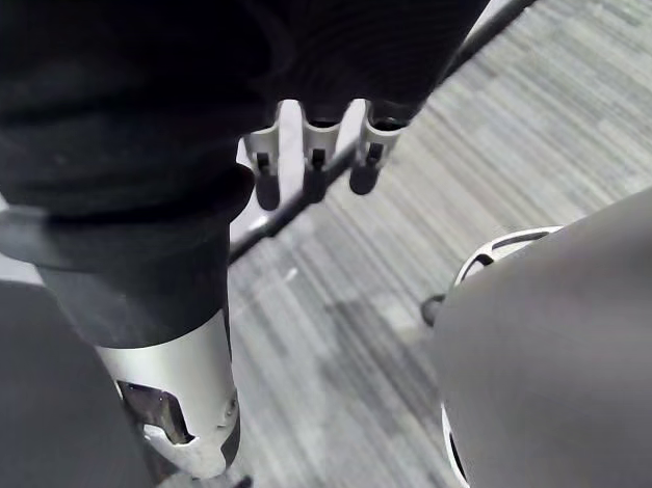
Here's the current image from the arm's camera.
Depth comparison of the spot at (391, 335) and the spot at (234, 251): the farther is the spot at (234, 251).
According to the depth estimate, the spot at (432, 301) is 56.3 centimeters from the camera.
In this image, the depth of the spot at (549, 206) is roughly 54.1 centimeters.
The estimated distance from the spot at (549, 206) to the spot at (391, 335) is 34.8 centimeters.
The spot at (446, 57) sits 6.7 centimeters from the camera.
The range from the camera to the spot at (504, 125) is 60.0 centimeters.
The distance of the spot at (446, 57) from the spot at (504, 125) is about 64.4 centimeters.
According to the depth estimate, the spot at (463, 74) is 65.0 centimeters from the camera.
